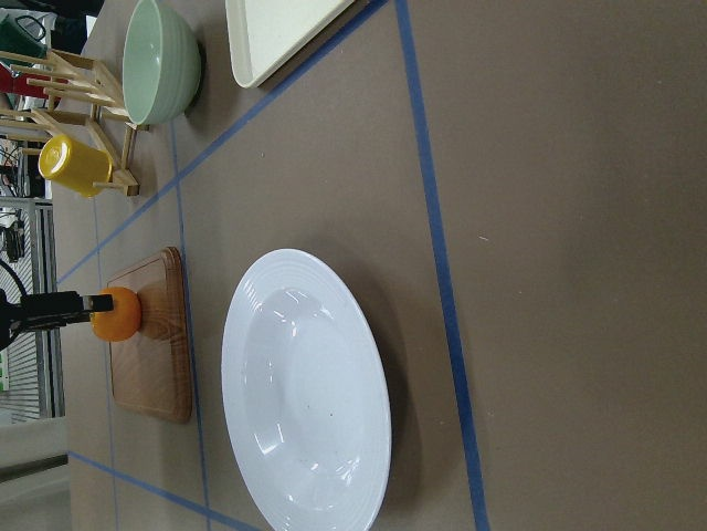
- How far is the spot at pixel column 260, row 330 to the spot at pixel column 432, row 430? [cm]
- 18.0 cm
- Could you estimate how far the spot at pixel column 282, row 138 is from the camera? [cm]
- 44.9 cm
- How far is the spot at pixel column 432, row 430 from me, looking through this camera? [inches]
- 12.6 in
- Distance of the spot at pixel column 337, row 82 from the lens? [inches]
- 15.2 in
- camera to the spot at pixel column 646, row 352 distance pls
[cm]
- 22.3 cm
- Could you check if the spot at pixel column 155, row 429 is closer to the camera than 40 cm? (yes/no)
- No
